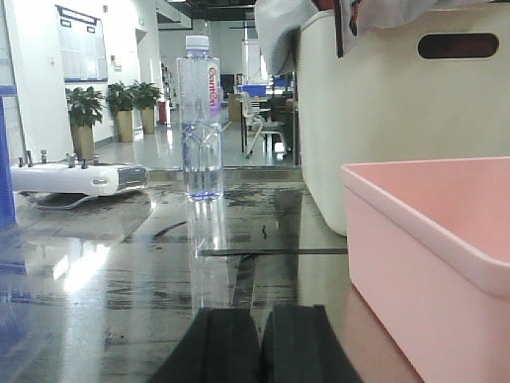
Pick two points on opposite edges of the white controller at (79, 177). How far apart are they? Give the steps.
Real size ~ 3.8 cm
Edges: (79, 165), (79, 193)
Apparent size = 193 - 165 = 28 px
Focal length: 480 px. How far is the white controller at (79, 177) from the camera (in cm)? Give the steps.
Depth = focal length * real size / apparent size = 480 * 3.8 / 28 = 65.1 cm
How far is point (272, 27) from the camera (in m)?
0.594
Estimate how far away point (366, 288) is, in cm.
37.4
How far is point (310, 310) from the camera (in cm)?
10.4
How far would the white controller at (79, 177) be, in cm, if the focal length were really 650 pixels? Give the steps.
Depth = focal length * real size / apparent size = 650 * 3.8 / 28 = 88.2 cm
